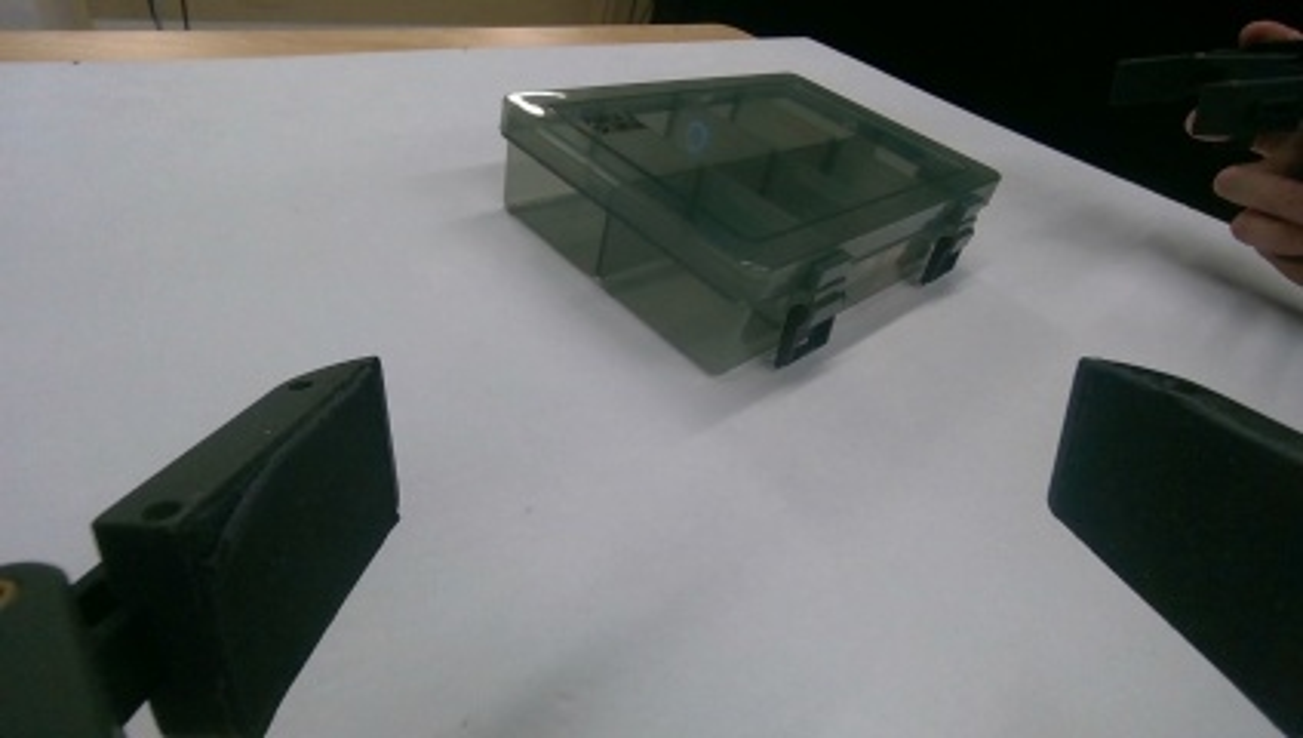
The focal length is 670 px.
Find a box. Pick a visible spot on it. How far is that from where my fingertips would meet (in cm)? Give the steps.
Where the fingertips would meet: pixel (710, 381), depth ≈ 11.2 cm
Box: pixel (739, 198), depth ≈ 23.7 cm
Ahead = object depth - fingertip depth = 23.7 - 11.2 = 12.5 cm
Right of the fingertips ≈ 2.1 cm
Down from the fingertips ≈ -6.3 cm
Total distance = sqrt(ahead^2 + right^2 + down^2) = sqrt(12.5^2 + 2.1^2 + (-6.3)^2) = 14.2 cm
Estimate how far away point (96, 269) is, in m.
0.202
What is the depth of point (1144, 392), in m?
0.082
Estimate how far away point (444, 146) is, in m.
0.314
